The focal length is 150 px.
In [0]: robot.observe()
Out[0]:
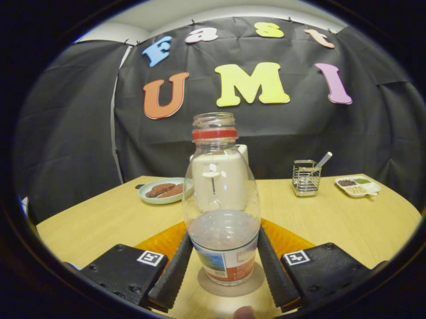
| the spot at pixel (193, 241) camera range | 10 centimetres |
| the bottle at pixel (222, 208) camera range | 9 centimetres |
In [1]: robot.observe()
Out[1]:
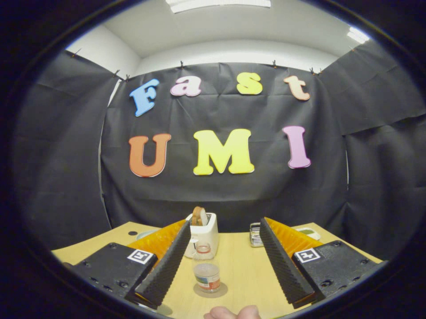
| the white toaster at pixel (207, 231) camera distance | 44 centimetres |
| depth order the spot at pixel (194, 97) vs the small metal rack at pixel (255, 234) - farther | the spot at pixel (194, 97) |
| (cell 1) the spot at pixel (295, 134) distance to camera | 78 centimetres |
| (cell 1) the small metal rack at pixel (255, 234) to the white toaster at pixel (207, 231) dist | 24 centimetres |
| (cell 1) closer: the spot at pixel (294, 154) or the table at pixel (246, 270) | the table at pixel (246, 270) |
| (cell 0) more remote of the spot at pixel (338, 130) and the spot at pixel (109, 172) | the spot at pixel (109, 172) |
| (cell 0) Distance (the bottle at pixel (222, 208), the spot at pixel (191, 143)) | 61 centimetres |
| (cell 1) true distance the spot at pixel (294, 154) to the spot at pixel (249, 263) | 69 centimetres |
